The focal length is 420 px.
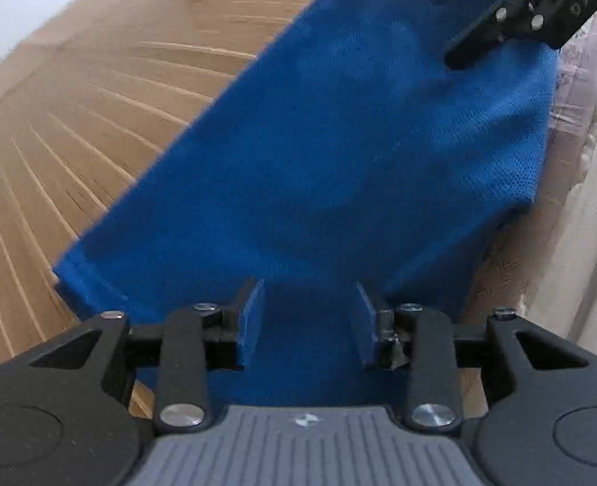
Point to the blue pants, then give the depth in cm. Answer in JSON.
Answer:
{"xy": [339, 152], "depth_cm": 21.9}

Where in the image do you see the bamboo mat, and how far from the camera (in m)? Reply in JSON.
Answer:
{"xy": [44, 128], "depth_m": 0.425}

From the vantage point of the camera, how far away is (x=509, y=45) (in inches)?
7.67

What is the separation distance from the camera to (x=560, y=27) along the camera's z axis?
0.152 m

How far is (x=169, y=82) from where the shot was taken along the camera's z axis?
1.165 ft

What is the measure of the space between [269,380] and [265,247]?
0.068 metres

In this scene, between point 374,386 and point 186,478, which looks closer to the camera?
point 186,478

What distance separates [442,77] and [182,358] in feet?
0.684

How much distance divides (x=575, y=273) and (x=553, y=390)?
0.369 feet

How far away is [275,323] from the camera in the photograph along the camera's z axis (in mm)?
173

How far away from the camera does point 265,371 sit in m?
0.159

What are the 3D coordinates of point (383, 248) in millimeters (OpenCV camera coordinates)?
(36, 3, 178)

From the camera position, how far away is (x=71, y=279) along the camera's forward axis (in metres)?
0.224

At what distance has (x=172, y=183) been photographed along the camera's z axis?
0.239 m

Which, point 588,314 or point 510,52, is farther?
point 510,52

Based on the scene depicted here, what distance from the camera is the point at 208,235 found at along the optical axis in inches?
8.52

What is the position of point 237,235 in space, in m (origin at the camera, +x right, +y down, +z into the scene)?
(-0.030, -0.003, 0.212)

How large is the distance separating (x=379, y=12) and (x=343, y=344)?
0.235 m

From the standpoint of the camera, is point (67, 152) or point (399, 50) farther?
point (67, 152)
